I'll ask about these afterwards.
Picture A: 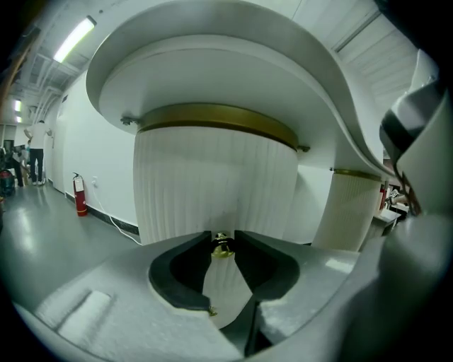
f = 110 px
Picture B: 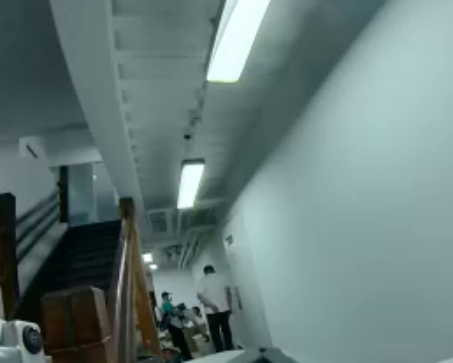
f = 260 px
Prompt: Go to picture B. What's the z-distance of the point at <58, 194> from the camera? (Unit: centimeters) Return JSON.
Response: {"answer_cm": 496.5}

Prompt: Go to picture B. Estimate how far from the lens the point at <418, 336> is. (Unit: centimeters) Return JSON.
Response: {"answer_cm": 85.5}

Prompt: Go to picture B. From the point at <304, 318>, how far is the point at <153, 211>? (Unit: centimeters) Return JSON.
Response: {"answer_cm": 249.6}

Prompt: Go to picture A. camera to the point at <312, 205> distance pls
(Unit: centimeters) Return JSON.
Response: {"answer_cm": 70.7}

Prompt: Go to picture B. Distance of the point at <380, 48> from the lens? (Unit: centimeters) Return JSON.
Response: {"answer_cm": 102.5}

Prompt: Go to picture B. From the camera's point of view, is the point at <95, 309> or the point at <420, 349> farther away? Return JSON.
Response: {"answer": "point at <420, 349>"}

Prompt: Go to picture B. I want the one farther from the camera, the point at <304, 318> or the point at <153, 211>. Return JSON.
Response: {"answer": "point at <153, 211>"}

